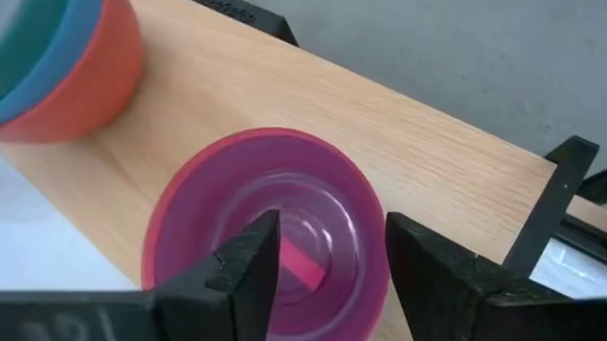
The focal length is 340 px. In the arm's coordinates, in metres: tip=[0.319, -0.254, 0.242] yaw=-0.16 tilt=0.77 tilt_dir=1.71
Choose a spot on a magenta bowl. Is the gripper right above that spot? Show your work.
Magenta bowl: pixel (205, 208)
Where the gripper would land: (360, 248)
Gap right in the image ≈ -0.083 m
Gap up in the image ≈ 0.022 m
Image right, in the arm's axes = (cos(yaw), sin(yaw)) = (cos(-0.16), sin(-0.16)) = (0.987, -0.159)
Image up, in the arm's axes = (-sin(yaw), cos(yaw)) = (0.159, 0.987)
Move = gap right * image right + gap up * image up = -0.083 * (0.987, -0.159) + 0.022 * (0.159, 0.987) = (-0.078, 0.035) m
Target = tip + move = (0.319, -0.254) + (-0.078, 0.035) = (0.241, -0.219) m
Distance to move = sqrt((-0.078)^2 + 0.035^2) = 0.085 m
Lined up (within 0.02 m)? 0.085 >= 0.02, so no
